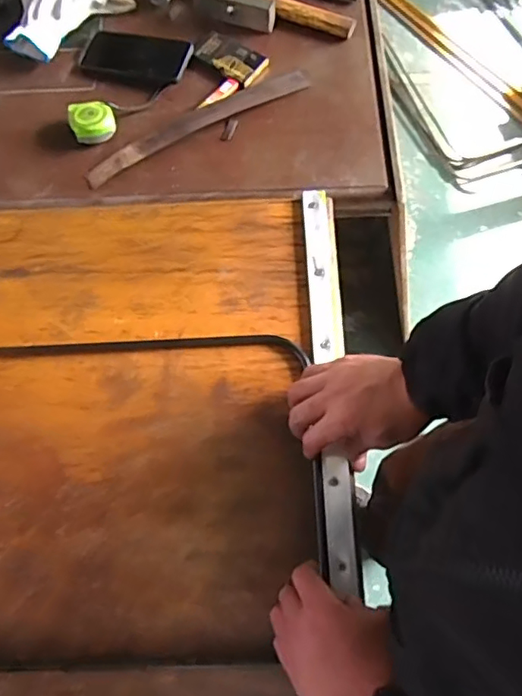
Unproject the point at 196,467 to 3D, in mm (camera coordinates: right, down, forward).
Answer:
(-71, 130, 622)

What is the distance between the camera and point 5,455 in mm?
630

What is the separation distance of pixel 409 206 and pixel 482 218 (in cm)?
20.0

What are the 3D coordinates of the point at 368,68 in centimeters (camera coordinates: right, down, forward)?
(15.2, -39.6, 78.8)

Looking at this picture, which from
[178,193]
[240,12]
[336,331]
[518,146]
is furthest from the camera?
[518,146]

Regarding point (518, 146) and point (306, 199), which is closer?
point (306, 199)

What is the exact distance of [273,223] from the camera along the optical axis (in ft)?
2.325

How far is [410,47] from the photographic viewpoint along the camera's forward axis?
174.0cm

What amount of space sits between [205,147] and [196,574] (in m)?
0.523

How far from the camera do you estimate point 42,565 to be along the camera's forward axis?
595 mm

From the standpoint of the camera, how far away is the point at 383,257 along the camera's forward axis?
1.474 metres

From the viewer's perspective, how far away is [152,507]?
24.07 inches

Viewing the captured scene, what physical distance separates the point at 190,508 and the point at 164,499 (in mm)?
31

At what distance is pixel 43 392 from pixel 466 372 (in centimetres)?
46.0

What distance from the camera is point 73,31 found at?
2.692 feet

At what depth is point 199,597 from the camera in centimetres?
58.0

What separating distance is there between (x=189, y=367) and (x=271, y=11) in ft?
1.748

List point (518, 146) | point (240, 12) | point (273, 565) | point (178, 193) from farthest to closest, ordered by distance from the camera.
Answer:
point (518, 146) → point (240, 12) → point (178, 193) → point (273, 565)

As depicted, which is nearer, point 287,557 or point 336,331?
point 287,557

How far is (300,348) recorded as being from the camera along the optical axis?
654 millimetres

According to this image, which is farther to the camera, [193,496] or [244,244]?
[244,244]

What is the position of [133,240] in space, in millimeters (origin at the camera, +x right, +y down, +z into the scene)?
(-162, -137, 707)

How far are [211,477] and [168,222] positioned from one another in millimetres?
325
